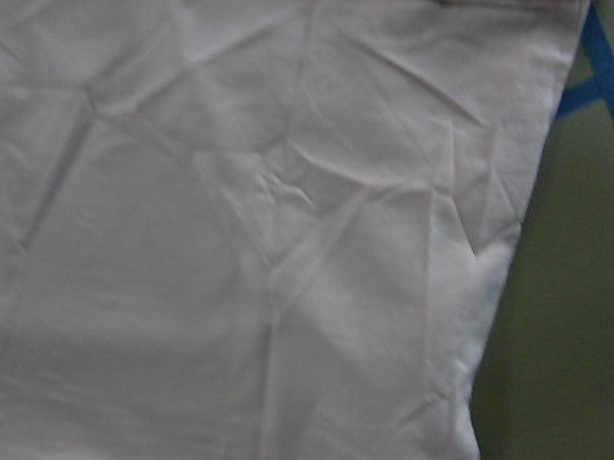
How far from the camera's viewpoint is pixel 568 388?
26.3 cm

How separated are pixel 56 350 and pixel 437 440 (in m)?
0.177

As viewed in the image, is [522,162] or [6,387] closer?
[522,162]

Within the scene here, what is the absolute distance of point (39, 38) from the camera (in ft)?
0.825

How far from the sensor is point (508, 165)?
250 mm

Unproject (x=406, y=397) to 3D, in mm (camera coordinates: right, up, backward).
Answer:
(44, -74, -256)

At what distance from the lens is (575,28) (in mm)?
241

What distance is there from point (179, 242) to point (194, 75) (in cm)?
7.5

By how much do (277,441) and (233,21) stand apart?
188mm

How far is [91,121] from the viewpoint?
256 mm

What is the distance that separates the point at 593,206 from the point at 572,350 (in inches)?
2.59

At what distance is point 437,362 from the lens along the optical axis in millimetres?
256

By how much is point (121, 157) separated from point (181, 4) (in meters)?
0.072

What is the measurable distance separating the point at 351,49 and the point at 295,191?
6.6cm

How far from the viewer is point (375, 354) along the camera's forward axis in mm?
257

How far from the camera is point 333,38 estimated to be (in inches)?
9.79

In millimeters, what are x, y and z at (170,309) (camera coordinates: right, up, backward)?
(-62, -36, -263)

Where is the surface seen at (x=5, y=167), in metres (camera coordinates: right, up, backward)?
(-0.136, 0.028, -0.259)

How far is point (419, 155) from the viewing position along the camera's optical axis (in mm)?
252
